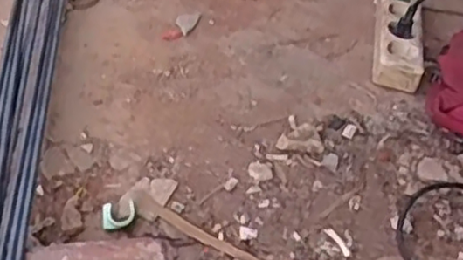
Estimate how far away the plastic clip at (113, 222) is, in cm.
66.5
